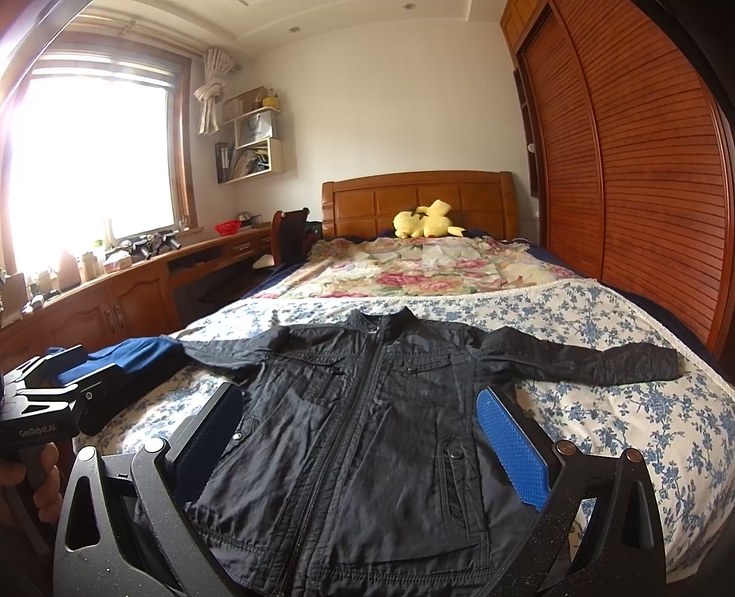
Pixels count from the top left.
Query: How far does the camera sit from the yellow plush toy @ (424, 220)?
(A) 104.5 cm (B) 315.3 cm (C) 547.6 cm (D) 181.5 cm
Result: D
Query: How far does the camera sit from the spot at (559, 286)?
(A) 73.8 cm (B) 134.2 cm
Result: A
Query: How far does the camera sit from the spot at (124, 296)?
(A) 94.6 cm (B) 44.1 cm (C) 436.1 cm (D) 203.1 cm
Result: A
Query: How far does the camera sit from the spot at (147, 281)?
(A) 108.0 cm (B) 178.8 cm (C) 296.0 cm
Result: A
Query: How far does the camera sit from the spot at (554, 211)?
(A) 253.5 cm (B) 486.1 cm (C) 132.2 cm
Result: C
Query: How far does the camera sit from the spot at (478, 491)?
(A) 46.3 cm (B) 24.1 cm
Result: B
